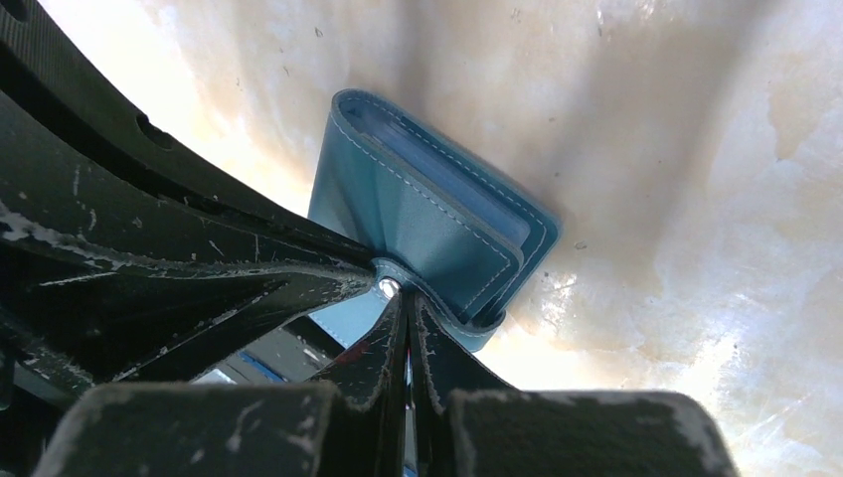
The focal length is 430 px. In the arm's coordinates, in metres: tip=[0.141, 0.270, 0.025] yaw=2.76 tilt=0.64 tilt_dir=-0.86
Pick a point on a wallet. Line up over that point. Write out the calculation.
Wallet: at (460, 236)
Going straight down, the gripper lands at: (437, 274)
Offset right in the picture ~ 0.017 m
Offset up in the picture ~ 0.032 m
Picture right, in the arm's axes = (cos(yaw), sin(yaw)) = (cos(2.76), sin(2.76)) = (-0.928, 0.372)
Picture up, in the arm's axes = (-sin(yaw), cos(yaw)) = (-0.372, -0.928)
Move = offset right * picture right + offset up * picture up = 0.017 * (-0.928, 0.372) + 0.032 * (-0.372, -0.928) = (-0.028, -0.023) m
Target = tip + move = (0.141, 0.270) + (-0.028, -0.023) = (0.113, 0.247) m
Length of the move = sqrt((-0.028)**2 + (-0.023)**2) = 0.036 m
Lined up before moving (within 0.02 m)? 0.036 >= 0.02, so no
